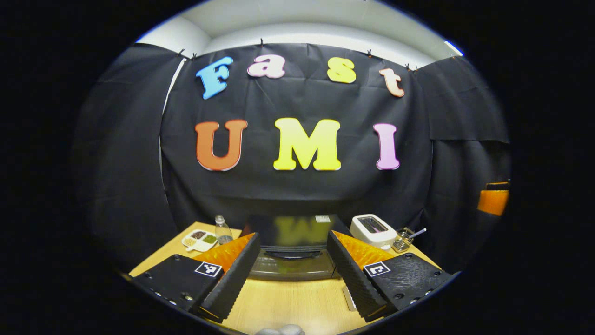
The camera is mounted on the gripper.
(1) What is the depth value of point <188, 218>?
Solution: about 69.6 centimetres
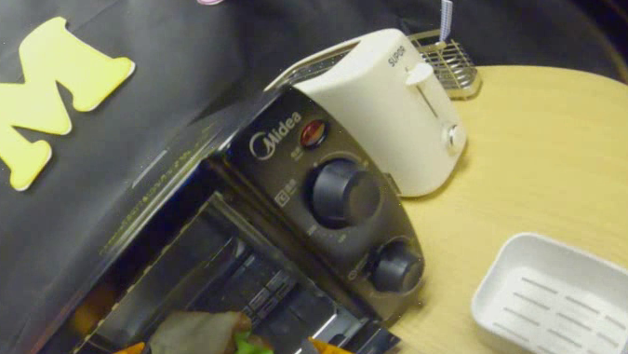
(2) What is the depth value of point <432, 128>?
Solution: about 26.9 centimetres
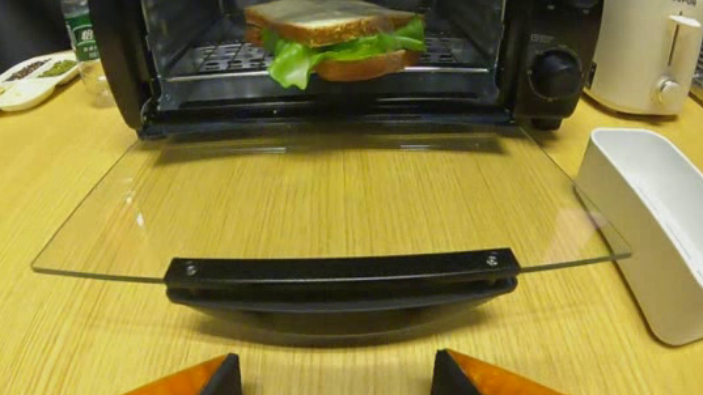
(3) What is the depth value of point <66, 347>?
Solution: about 15.9 centimetres
